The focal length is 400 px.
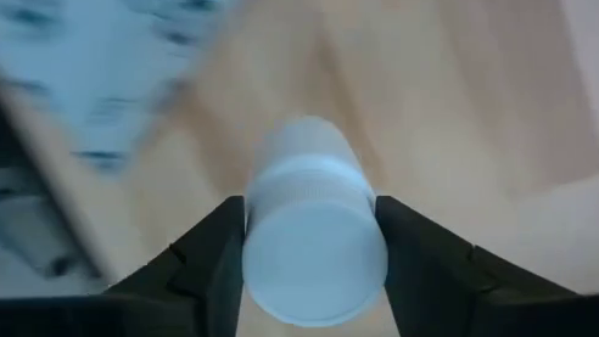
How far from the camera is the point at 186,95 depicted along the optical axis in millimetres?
200

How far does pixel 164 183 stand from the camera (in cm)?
22.0

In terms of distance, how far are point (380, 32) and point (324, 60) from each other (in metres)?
0.028

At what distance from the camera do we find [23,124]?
220mm

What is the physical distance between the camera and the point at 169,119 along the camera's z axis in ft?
0.676

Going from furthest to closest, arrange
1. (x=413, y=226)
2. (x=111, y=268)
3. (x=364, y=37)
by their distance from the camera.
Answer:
(x=111, y=268)
(x=364, y=37)
(x=413, y=226)

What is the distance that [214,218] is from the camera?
0.090 metres

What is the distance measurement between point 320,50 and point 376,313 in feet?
0.473

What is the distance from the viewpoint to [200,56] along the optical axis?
19.1 cm

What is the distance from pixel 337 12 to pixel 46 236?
8.69 inches

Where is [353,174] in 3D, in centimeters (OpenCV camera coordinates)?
(1.4, 0.2, 10.6)

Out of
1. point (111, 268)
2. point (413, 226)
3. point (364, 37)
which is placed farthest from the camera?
point (111, 268)

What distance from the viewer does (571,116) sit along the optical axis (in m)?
0.172

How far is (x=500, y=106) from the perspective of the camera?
17.6 centimetres

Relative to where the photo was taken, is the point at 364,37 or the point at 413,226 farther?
the point at 364,37

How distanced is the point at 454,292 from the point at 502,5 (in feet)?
0.460

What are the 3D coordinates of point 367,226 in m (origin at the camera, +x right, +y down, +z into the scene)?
(0.015, 0.013, 0.090)

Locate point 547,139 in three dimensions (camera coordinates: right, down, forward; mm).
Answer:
(109, -13, 178)

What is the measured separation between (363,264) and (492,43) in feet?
0.413

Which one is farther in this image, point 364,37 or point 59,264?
point 59,264

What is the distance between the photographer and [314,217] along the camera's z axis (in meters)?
0.089

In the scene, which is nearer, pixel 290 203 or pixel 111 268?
pixel 290 203
